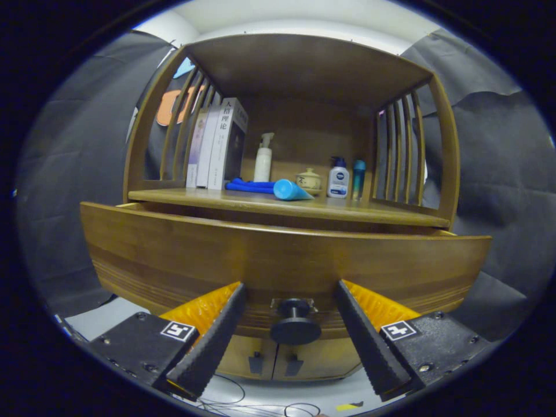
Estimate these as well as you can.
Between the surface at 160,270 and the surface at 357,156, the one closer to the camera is the surface at 160,270.
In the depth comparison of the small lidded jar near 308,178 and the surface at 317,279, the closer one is the surface at 317,279.
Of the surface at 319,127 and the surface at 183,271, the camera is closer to the surface at 183,271.
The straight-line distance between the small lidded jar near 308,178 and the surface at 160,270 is 0.409m.
